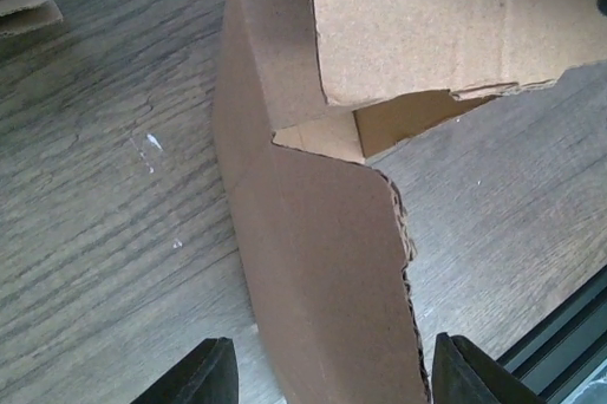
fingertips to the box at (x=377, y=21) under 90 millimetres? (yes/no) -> yes
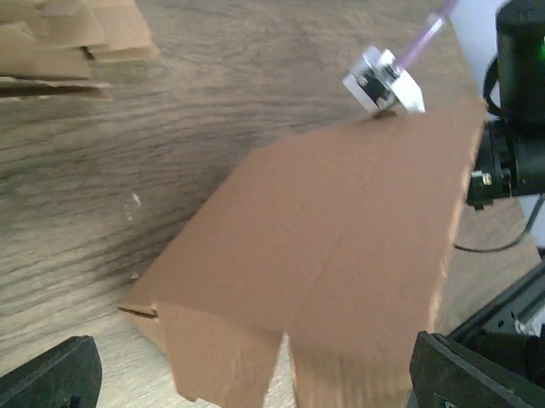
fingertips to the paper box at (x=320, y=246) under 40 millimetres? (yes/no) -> no
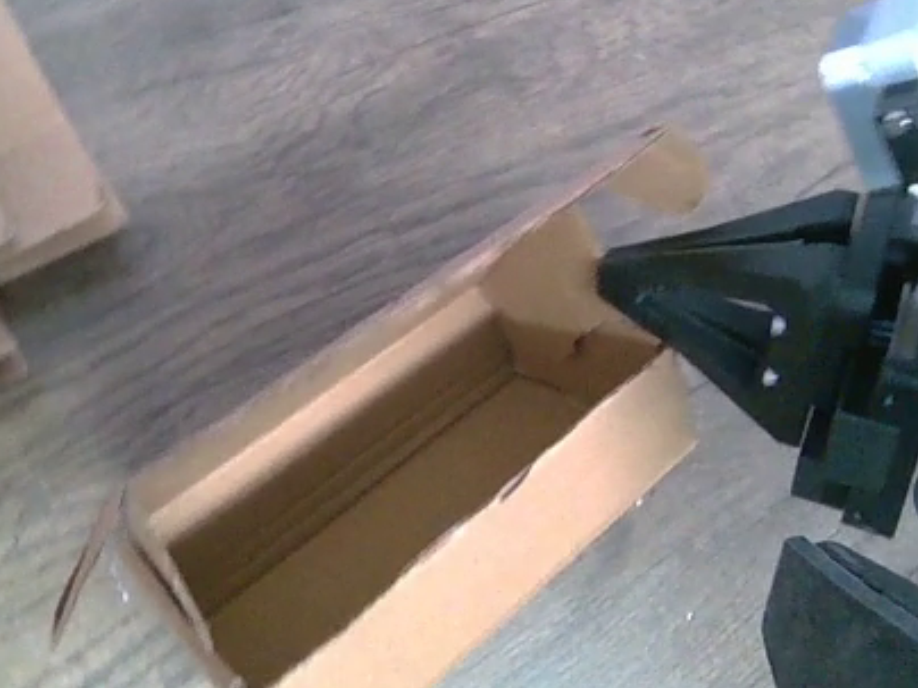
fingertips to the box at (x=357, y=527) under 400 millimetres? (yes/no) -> yes
